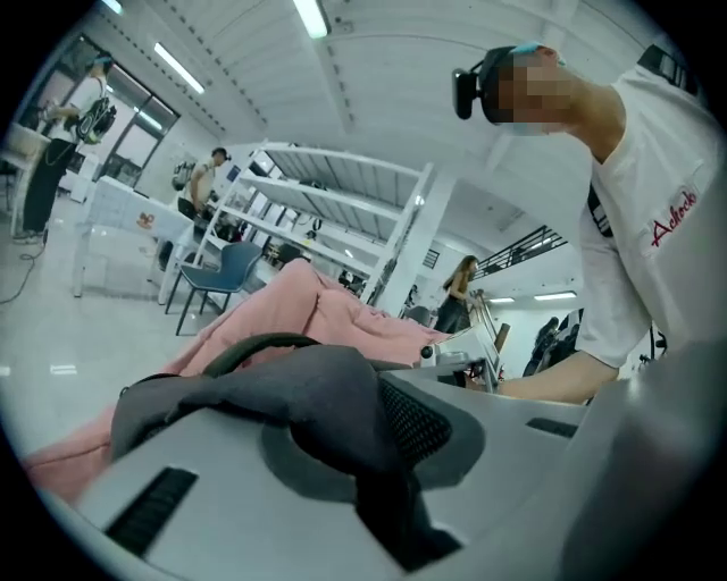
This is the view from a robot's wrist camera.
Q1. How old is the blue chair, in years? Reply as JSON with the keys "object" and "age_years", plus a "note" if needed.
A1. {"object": "blue chair", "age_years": null, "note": "The age can't be told from the photo."}

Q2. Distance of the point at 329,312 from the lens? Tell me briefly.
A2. Approximately 0.48 metres.

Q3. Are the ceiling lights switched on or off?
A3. Switched on

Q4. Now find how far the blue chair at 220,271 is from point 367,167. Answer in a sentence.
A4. The distance is about 1.61 metres.

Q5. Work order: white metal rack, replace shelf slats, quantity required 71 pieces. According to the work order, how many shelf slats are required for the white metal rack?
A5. The work order requires 71 pieces.

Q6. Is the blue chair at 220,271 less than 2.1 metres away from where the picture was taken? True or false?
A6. True

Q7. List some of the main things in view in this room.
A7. People, a chair, tables, a white metal rack, pink fabric, ceiling lights, windows

